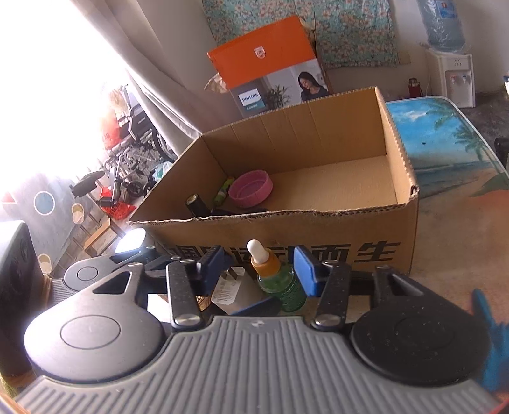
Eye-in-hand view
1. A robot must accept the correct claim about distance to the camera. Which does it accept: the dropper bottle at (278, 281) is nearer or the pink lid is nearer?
The dropper bottle is nearer.
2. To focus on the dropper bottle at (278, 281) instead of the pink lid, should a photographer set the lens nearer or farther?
Nearer.
